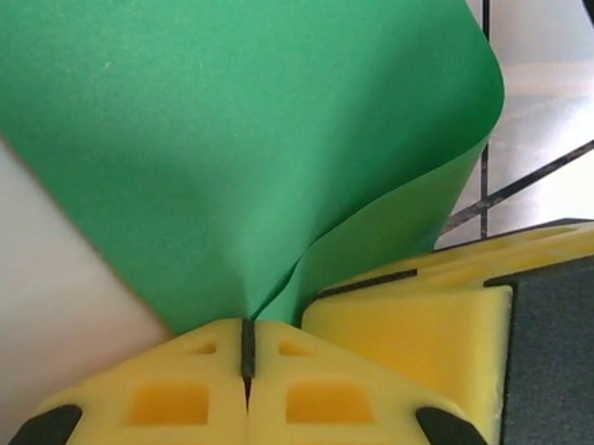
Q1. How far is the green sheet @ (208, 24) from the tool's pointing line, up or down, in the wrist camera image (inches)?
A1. Up by 2.1 inches.

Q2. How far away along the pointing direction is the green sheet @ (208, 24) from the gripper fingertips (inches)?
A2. About 0.6 inches.

